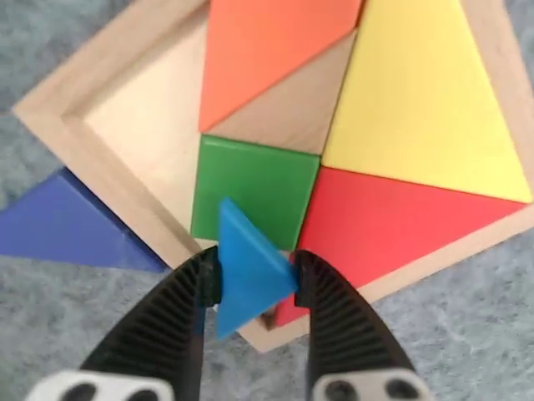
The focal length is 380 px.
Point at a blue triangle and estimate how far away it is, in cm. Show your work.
Position in the image: (246, 285)
Endpoints: (221, 268), (293, 269)
Apparent span = √((293 − 221)² + (269 − 268)²) = 72 px
Actual span ≈ 2.1 cm
Distance from the camera = focal length × actual span / apparent span = 380 × 2.1 / 72 = 11.1 cm
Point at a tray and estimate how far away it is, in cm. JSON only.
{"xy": [101, 171], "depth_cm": 12.1}
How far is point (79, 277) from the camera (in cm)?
14.8
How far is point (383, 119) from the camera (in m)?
0.111
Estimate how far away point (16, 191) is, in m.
0.125
